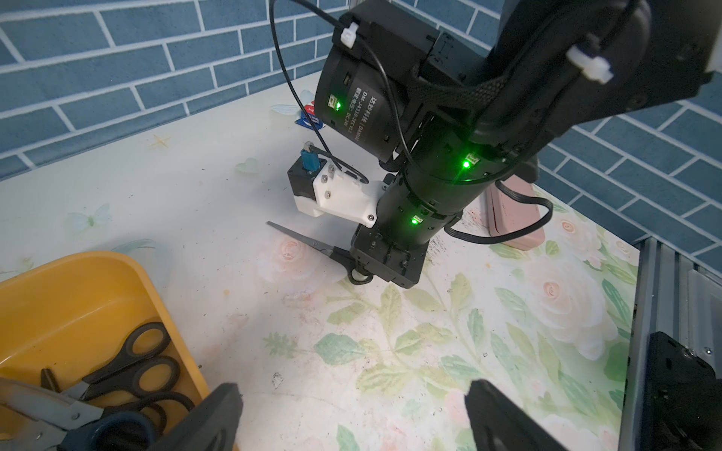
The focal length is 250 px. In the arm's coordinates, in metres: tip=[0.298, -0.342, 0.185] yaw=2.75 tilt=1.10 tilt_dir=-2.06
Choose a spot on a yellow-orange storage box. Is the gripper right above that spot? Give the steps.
Yellow-orange storage box: at (77, 261)
Going straight down, the gripper lands at: (320, 412)
Offset right in the image: about -0.208 m
Offset up in the image: about 0.094 m
Image right, in the arm's axes = (cos(yaw), sin(yaw)) = (cos(2.75), sin(2.75)) = (-0.924, 0.382)
Image up, in the arm's axes = (-sin(yaw), cos(yaw)) = (-0.382, -0.924)
Move = offset right * image right + offset up * image up = -0.208 * (-0.924, 0.382) + 0.094 * (-0.382, -0.924) = (0.156, -0.166) m
New position = tip + move = (0.298, -0.342) + (0.156, -0.166) = (0.454, -0.508) m
Distance to move = sqrt(0.156^2 + (-0.166)^2) = 0.228 m
Lined up (within 0.02 m)? 0.228 >= 0.02, so no
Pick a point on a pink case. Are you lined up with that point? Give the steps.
Pink case: at (511, 218)
Going straight down, the gripper lands at: (320, 412)
Offset right in the image: about 0.259 m
Offset up in the image: about 0.223 m
Image right, in the arm's axes = (cos(yaw), sin(yaw)) = (cos(2.75), sin(2.75)) = (-0.924, 0.382)
Image up, in the arm's axes = (-sin(yaw), cos(yaw)) = (-0.382, -0.924)
Move = offset right * image right + offset up * image up = 0.259 * (-0.924, 0.382) + 0.223 * (-0.382, -0.924) = (-0.325, -0.107) m
New position = tip + move = (0.298, -0.342) + (-0.325, -0.107) = (-0.027, -0.449) m
Distance to move = sqrt((-0.325)^2 + (-0.107)^2) = 0.342 m
Lined up (within 0.02 m)? 0.342 >= 0.02, so no
